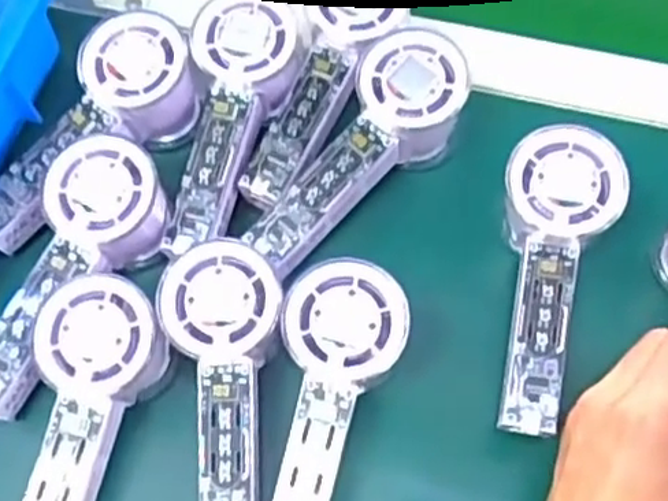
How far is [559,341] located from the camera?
41.3 centimetres

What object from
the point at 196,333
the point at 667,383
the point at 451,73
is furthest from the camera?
the point at 451,73

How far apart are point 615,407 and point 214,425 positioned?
0.591ft

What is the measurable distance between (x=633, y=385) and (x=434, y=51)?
19.7 centimetres

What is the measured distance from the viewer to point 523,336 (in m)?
0.417

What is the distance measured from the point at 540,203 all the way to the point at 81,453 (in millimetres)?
248

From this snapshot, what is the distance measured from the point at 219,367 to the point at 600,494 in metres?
0.179

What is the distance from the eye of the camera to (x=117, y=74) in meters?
0.456

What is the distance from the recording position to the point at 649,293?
1.553 feet

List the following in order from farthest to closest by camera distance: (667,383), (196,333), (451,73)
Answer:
(451,73) > (196,333) > (667,383)

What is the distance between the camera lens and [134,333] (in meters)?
0.403

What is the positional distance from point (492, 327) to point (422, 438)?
0.234 feet

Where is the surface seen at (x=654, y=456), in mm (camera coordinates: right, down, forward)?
(131, 84, 351)

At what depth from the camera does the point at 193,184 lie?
0.451 metres

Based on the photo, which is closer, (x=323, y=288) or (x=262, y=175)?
(x=323, y=288)

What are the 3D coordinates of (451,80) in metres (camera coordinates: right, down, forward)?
(0.061, -0.088, 0.447)

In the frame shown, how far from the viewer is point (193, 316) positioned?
0.404m

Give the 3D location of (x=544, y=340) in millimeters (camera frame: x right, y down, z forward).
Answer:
(101, 43, 413)

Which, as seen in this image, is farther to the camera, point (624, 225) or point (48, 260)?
point (624, 225)

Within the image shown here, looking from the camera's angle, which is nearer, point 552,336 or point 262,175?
point 552,336

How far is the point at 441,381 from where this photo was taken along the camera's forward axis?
1.526ft

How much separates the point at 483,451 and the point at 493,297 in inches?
3.25

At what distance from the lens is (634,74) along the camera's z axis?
500 millimetres
